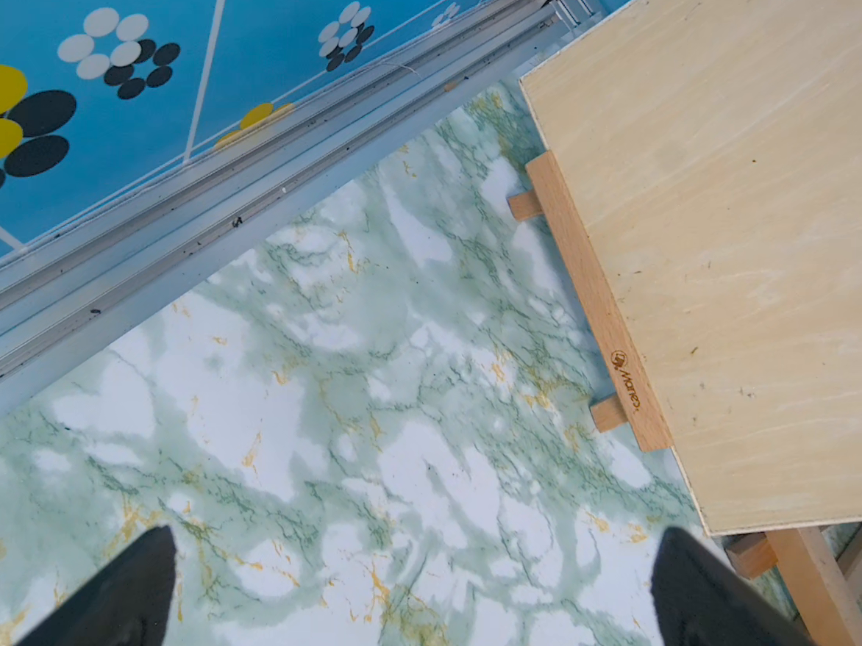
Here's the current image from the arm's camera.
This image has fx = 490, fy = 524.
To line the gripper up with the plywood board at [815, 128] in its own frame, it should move 8.4in to the right and 1.4in up.
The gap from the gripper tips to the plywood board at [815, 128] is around 11.6in.
